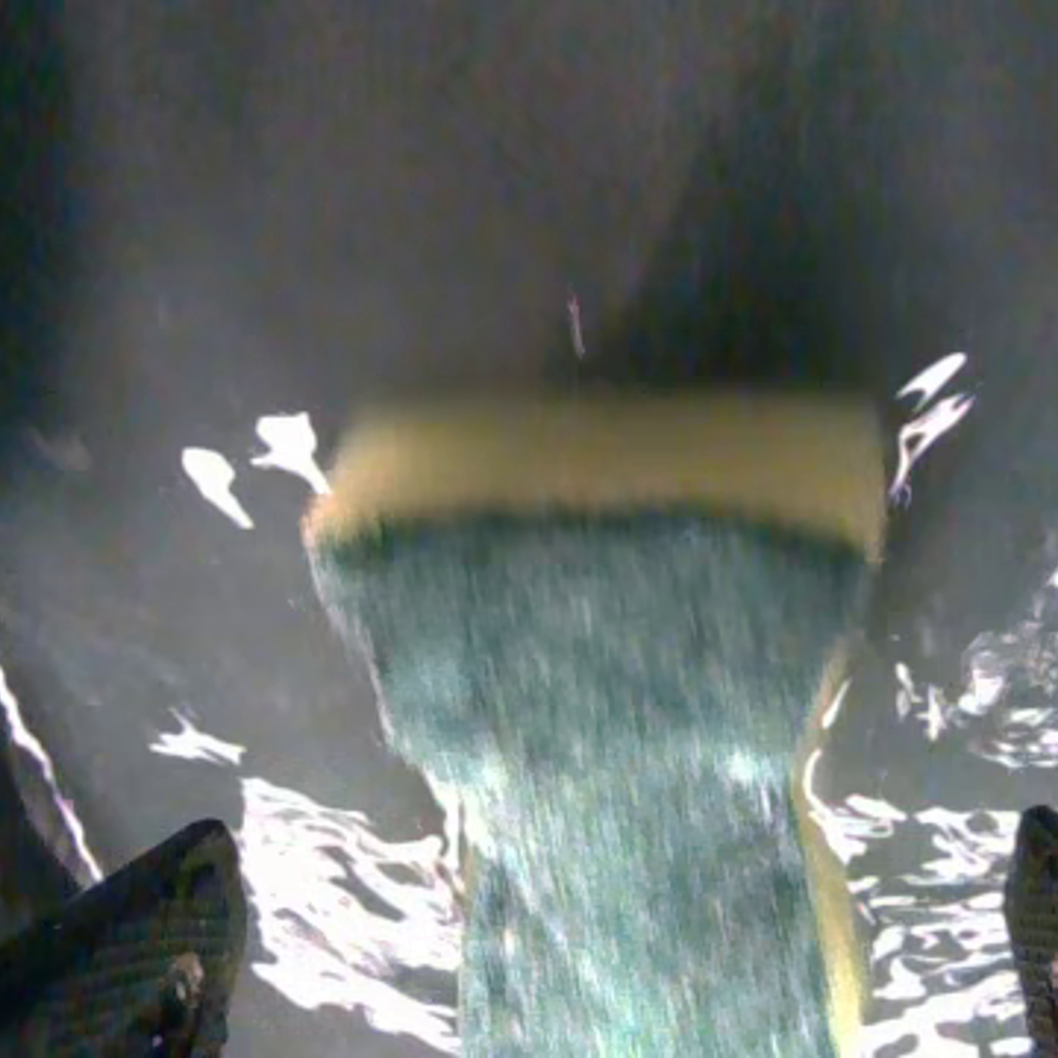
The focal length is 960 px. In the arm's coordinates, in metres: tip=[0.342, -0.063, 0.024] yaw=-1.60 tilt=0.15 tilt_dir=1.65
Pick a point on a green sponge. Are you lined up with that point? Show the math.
Green sponge: pixel (603, 706)
Where the gripper would land: (634, 812)
Offset right in the image ≈ -0.003 m
Offset up in the image ≈ 0.014 m
Image right, in the arm's axes = (cos(yaw), sin(yaw)) = (cos(-1.60), sin(-1.60)) = (-0.029, -1.000)
Image up, in the arm's axes = (-sin(yaw), cos(yaw)) = (1.000, -0.029)
Move = offset right · image right + offset up · image up = -0.003 · (-0.029, -1.000) + 0.014 · (1.000, -0.029) = (0.014, 0.003) m
Goal = tip + move = (0.342, -0.063) + (0.014, 0.003) = (0.356, -0.060) m
Distance to move = √(0.014² + 0.003²) = 0.014 m
Lined up (within 0.02 m)? 0.014 < 0.02, so yes
